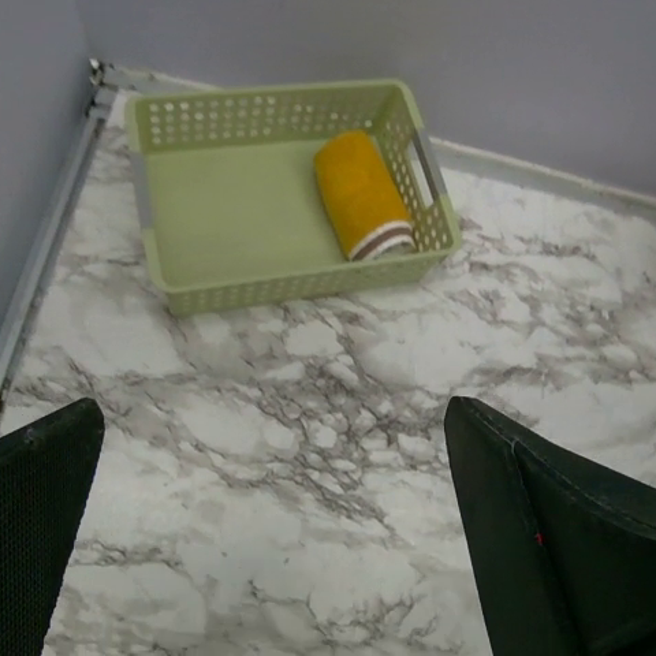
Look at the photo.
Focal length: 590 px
Relative to the camera, the yellow towel at <366, 211> sits at a depth of 59.4 centimeters.
The width across the yellow towel at <366, 211> works out to 7.2 centimeters.
